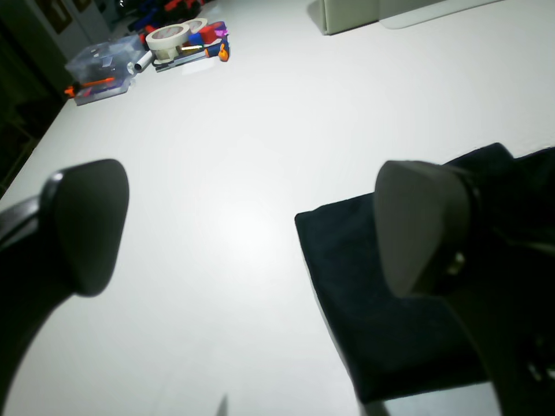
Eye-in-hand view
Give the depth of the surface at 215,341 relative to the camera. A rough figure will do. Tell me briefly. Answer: Somewhere near 11 inches.
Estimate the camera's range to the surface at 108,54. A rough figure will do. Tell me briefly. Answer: Close to 29 inches.
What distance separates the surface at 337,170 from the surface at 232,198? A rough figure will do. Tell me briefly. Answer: About 5 inches.
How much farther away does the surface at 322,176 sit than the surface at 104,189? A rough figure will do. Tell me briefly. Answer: By about 12 inches.
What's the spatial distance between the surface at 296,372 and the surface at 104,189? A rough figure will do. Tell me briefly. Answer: 9 inches
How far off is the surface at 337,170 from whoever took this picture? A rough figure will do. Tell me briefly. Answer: About 15 inches.
